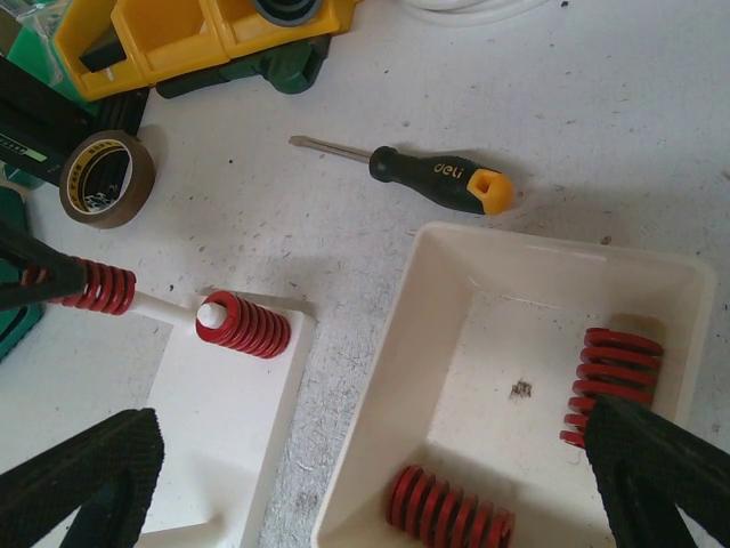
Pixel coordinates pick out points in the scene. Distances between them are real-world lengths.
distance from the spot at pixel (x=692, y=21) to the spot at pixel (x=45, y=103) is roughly 59 centimetres
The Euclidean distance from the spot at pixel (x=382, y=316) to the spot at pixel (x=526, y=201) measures 11 centimetres.
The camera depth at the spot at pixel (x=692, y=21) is 24 centimetres.
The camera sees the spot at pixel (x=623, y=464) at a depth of 8 centimetres.
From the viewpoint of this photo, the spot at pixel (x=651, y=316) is 19 centimetres away.
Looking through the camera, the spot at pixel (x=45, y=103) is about 48 centimetres away.
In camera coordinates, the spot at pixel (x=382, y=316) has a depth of 27 centimetres.
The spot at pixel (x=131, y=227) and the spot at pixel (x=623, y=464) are 46 centimetres apart.
